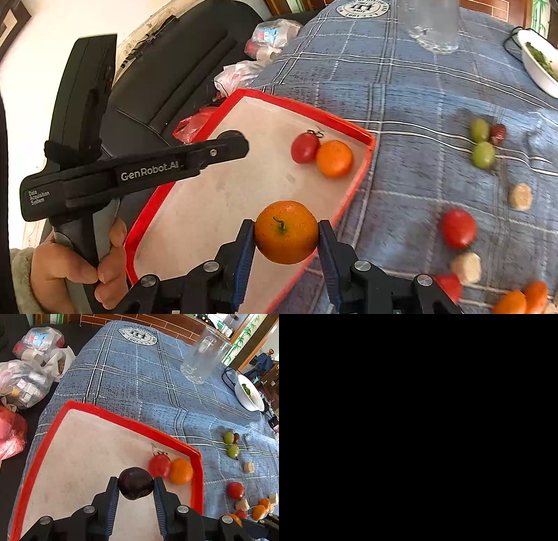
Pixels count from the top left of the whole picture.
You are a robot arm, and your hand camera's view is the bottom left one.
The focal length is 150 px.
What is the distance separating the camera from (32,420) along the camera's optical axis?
0.486 meters

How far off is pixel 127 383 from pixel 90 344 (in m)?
0.171

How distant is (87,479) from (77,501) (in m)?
0.029

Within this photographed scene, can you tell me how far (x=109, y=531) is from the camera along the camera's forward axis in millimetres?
65

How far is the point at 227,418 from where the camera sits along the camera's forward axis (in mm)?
338

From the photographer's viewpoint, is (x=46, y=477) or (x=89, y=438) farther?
(x=89, y=438)

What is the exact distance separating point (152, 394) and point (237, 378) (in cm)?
49.5

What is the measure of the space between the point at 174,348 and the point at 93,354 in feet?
0.933

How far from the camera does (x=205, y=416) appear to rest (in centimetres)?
26.6

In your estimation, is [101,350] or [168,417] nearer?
[168,417]

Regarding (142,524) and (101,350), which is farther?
(101,350)

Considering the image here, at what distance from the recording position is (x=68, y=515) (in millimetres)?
125

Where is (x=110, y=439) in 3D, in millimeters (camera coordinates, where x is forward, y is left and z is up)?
(188, 36, -15)

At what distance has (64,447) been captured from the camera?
15.7 cm

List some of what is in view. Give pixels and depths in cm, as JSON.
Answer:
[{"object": "tomato", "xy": [159, 465], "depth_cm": 17.5}, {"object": "dark plum", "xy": [136, 483], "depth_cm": 10.7}, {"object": "red tray", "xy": [196, 453], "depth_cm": 20.8}]

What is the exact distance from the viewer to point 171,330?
85.1 cm

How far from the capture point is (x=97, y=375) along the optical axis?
0.254m

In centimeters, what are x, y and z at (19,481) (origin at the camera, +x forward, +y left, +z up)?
(36.4, 41.4, -17.2)
